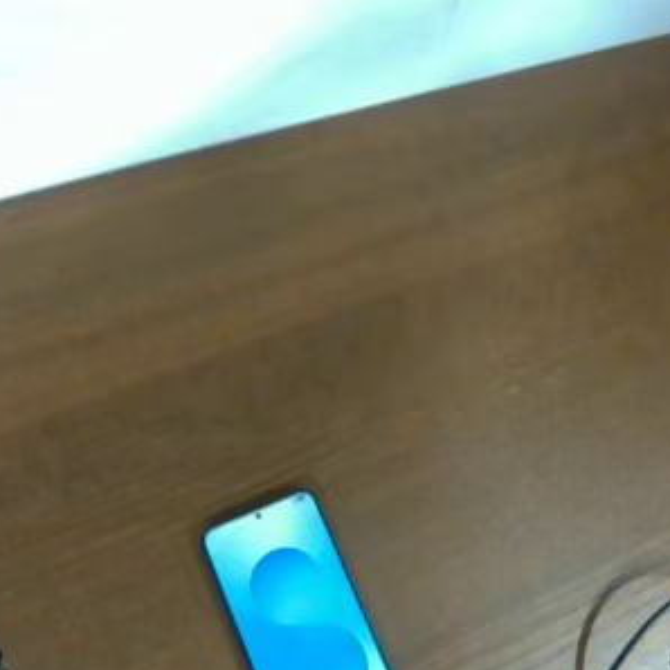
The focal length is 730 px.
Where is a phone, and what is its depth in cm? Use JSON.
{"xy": [300, 619], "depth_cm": 43.6}
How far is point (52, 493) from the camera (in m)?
0.431
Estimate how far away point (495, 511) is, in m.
0.497
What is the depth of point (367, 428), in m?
0.493
